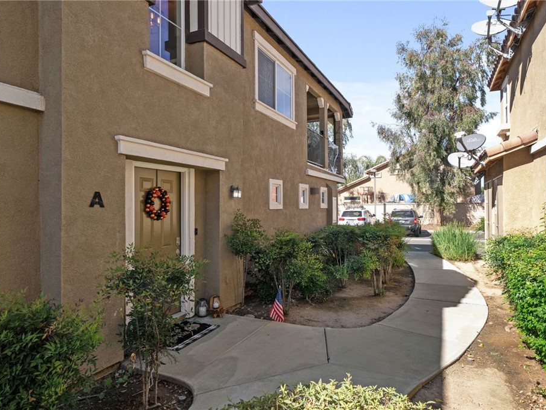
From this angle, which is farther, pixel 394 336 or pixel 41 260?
pixel 394 336

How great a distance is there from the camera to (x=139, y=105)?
4582 millimetres

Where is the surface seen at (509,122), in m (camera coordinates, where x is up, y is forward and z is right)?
(2.74, 11.60, 7.82)

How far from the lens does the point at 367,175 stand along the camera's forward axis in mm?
34759

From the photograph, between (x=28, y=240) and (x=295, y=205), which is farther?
(x=295, y=205)

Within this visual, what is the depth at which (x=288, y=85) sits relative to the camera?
32.6ft

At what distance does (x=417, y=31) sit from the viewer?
27.1 meters

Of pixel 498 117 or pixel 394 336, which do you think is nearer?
pixel 394 336

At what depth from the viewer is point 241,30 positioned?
6.92 metres

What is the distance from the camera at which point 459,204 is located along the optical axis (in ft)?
94.4

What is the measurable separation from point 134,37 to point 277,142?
4.85 m

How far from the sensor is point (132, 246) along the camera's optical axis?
4.13 meters

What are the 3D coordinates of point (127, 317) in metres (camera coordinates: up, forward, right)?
(-1.45, 4.60, -1.87)

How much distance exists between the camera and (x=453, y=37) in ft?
86.3

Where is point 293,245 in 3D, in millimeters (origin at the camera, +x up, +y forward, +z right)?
(-711, 6228, 361)

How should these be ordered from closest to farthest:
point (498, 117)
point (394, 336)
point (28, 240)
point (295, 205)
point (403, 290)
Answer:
point (28, 240), point (394, 336), point (403, 290), point (295, 205), point (498, 117)

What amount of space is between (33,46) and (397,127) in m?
27.8

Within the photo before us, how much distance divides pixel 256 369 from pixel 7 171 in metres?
3.28

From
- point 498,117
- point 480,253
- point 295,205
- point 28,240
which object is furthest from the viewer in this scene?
point 498,117

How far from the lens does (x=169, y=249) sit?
5600 mm

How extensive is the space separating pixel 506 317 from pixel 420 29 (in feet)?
88.0

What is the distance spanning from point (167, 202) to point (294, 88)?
6.33 m

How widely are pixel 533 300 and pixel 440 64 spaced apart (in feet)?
86.8
